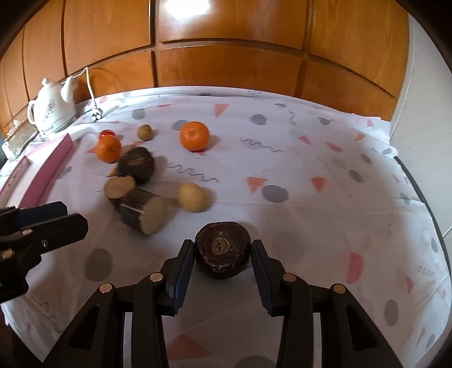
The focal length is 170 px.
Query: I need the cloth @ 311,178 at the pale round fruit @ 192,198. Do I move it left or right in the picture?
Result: left
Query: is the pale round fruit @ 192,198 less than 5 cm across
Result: yes
